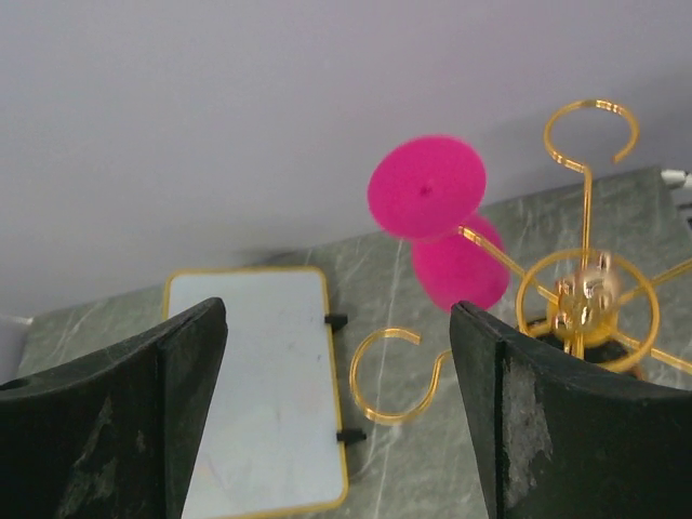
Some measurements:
1. If you measured from the camera, how much farther would pixel <279, 210> be than pixel <493, 501>?
[A] 0.463 meters
[B] 0.849 meters
A
2. In this picture, how far from the camera is pixel <373, 95>?
[A] 0.119 meters
[B] 0.218 meters
[C] 0.400 meters
[D] 0.065 meters
C
3. What is the depth value of pixel <481, 62>?
[A] 0.177 meters
[B] 0.370 meters
[C] 0.085 meters
[D] 0.775 meters
B
4. I'd like to know the distance between pixel <493, 501> and pixel <279, 210>.
[A] 0.845 meters
[B] 0.497 meters
B
5. Give me the range from the camera to pixel <567, 242>.
[A] 0.757 meters
[B] 1.098 meters
[C] 0.522 meters
C
